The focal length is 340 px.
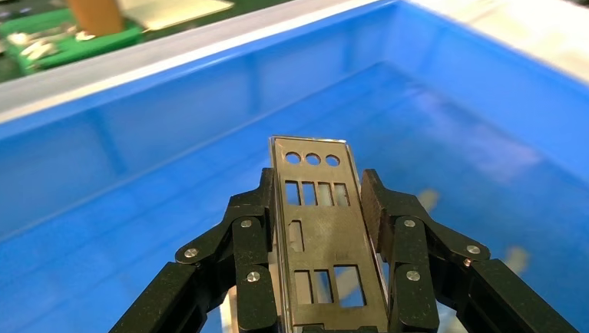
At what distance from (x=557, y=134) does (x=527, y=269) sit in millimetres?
138

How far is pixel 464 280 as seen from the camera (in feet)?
0.341

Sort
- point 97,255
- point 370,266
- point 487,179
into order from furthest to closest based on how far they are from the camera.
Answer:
point 487,179 → point 97,255 → point 370,266

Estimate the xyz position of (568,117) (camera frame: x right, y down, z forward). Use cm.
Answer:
(22.9, -4.1, 27.6)

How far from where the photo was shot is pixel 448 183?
276mm

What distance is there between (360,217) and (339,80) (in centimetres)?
24.6

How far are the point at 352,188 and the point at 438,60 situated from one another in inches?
9.74

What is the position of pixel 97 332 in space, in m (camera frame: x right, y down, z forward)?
(-0.110, 0.093, 0.184)

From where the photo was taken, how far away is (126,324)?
0.081 meters

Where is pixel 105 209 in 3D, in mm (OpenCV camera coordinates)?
(-139, 31, 244)

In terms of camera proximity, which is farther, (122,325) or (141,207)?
(141,207)

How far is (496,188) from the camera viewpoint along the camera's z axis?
27.4cm

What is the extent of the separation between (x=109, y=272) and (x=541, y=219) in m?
0.311

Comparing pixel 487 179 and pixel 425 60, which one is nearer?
pixel 487 179

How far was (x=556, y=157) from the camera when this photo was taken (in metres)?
0.294

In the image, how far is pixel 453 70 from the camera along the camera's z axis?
1.115ft

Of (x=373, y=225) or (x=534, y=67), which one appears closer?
(x=373, y=225)

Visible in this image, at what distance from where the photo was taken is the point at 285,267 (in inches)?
5.27

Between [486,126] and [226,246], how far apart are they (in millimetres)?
307

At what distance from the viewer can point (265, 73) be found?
11.52 inches

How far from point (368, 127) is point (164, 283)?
26.2 cm

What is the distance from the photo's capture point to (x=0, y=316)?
0.190 m

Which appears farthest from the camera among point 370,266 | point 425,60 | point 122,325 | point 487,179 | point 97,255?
point 425,60
